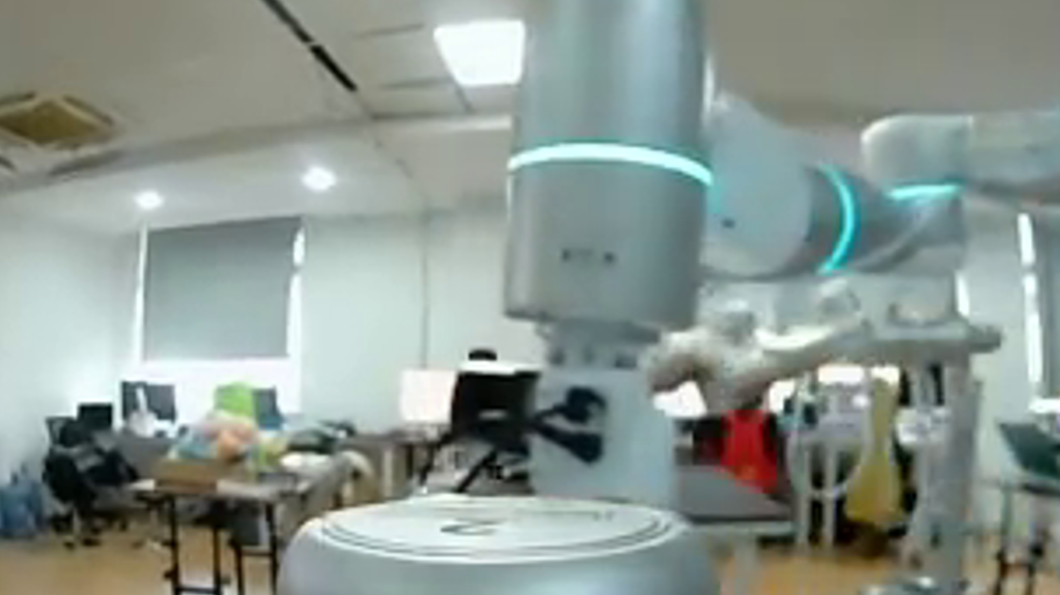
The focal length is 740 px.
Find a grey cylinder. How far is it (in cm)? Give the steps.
Position in the image: (610, 176)
Edge pixels: (516, 127), (704, 146)
Apparent span = sqrt((704 - 516)**2 + (146 - 127)**2) = 189 px
True span ~ 8.8 cm
Depth = focal length * true span / apparent span = 740 * 8.8 / 189 = 34.5 cm
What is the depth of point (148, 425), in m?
5.029
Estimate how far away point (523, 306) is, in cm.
33.6
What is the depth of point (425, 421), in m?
5.015
